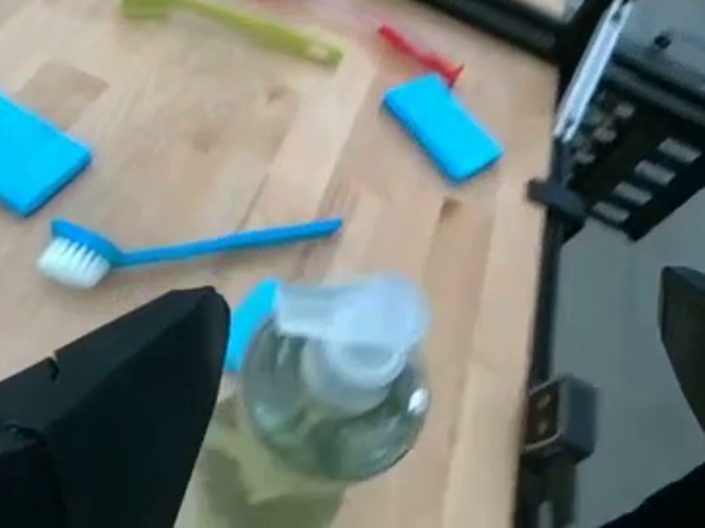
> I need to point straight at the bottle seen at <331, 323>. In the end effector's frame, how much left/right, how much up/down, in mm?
Move 22 mm left and 32 mm down.
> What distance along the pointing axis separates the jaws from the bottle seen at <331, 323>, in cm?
Approx. 4.1 cm.
